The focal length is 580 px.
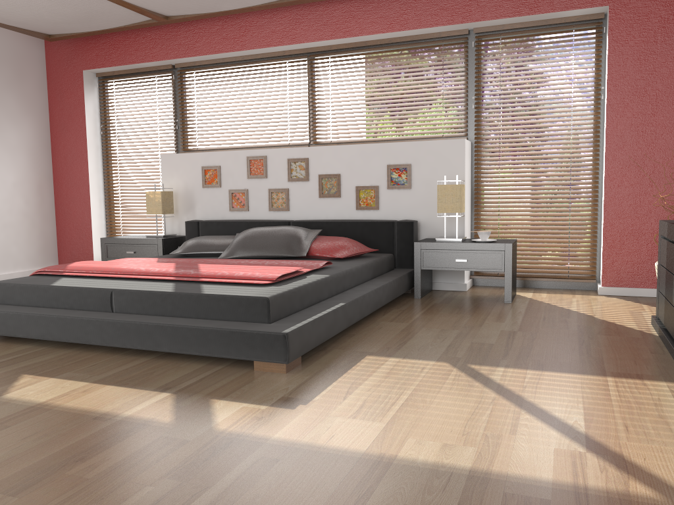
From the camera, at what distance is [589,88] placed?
14.8 ft

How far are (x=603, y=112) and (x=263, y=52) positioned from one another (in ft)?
9.75

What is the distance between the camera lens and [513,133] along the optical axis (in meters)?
4.73

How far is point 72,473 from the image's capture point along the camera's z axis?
1658 mm

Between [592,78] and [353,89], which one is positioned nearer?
[592,78]

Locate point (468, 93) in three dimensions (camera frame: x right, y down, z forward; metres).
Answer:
(1.08, -1.31, 4.81)

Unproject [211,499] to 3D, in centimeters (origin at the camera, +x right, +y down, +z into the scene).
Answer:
(-32, 64, 150)

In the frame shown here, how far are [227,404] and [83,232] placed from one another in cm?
467

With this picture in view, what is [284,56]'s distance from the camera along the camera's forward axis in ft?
17.6

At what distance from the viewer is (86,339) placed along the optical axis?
2.93m

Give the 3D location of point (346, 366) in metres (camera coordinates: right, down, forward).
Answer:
(0.04, 0.52, 2.65)

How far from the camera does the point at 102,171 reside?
6.26 metres

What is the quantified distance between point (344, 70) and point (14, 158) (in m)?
3.42

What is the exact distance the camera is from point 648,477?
5.17 ft

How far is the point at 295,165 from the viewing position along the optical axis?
510cm

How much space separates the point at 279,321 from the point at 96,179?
4.28 metres

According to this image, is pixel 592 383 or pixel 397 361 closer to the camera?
pixel 592 383

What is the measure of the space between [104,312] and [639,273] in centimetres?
365

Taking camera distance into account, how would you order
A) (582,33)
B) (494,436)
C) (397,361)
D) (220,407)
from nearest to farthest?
(494,436)
(220,407)
(397,361)
(582,33)

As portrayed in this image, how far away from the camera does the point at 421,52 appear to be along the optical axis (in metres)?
4.87

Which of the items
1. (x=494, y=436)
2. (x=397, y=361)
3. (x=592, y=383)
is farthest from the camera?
(x=397, y=361)

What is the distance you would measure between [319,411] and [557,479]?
33.0 inches

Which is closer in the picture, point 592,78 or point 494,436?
point 494,436
